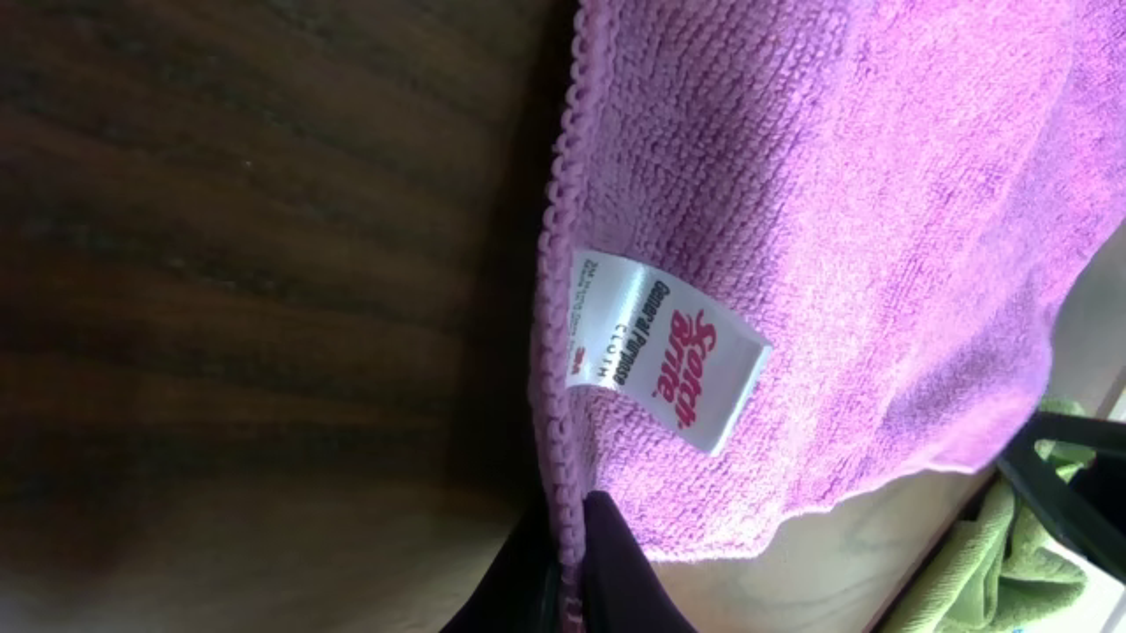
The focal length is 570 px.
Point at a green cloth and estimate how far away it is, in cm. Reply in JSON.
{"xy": [994, 582], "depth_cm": 37.4}
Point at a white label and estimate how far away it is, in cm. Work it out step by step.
Pixel: (665, 349)
Edges: (629, 394), (683, 281)
Size in pixels = √((683 - 629)² + (394 - 281)²) = 125 px
Actual size ≈ 1.9 cm
Distance = focal length · actual size / size in pixels = 570 · 1.9 / 125 = 8.7 cm
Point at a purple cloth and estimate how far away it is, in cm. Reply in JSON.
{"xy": [847, 157], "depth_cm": 11.2}
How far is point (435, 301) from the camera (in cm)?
7.0
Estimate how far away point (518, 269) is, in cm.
7.6
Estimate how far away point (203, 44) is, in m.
0.047
